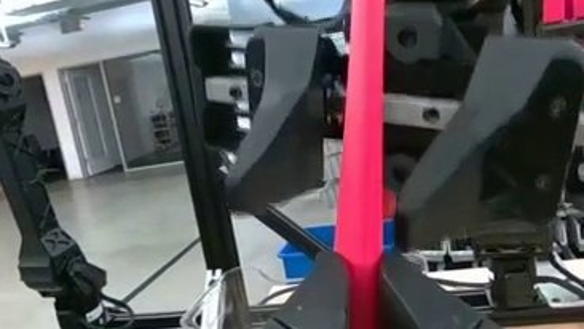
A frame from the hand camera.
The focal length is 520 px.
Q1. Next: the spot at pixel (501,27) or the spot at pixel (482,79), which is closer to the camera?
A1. the spot at pixel (482,79)

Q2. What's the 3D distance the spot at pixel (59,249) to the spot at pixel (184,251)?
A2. 2.954 meters

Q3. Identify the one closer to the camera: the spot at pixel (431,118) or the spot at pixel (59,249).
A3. the spot at pixel (431,118)

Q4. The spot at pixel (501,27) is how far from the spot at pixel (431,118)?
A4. 0.043 meters

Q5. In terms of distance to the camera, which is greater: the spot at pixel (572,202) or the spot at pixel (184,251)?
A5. the spot at pixel (184,251)

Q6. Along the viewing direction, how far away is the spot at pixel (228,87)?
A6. 0.217 meters

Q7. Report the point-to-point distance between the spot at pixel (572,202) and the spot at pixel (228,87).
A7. 0.139 meters

